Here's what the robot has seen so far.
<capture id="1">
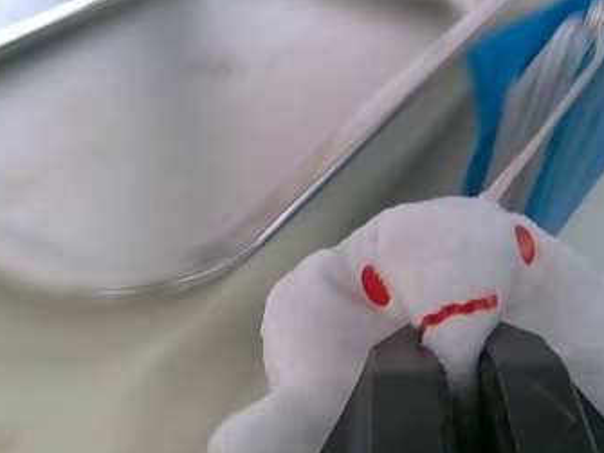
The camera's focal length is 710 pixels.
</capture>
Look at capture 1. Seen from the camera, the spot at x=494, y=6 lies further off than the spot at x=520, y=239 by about 23.6 cm.
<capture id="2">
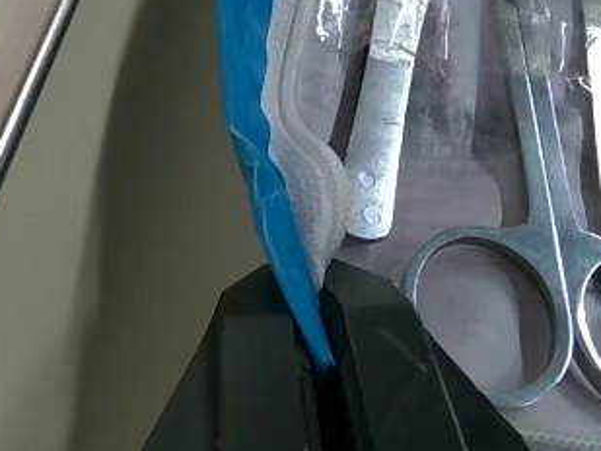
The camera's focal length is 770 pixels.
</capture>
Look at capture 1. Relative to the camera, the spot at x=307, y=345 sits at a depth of 9.5 cm.
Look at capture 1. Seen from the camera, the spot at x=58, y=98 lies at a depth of 31.3 cm.
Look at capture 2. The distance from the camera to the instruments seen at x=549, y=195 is 12.3 cm.
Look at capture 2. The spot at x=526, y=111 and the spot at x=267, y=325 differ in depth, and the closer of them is the spot at x=267, y=325.
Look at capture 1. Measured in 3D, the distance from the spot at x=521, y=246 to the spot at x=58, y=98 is 26.3 cm.
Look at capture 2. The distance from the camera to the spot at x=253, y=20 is 10.9 cm.
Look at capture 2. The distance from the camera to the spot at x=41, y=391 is 9.9 cm.
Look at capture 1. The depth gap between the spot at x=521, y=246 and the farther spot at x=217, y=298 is 11.5 cm.
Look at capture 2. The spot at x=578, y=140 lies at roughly 13.1 cm from the camera.
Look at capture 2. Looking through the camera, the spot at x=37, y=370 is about 10.1 cm away.
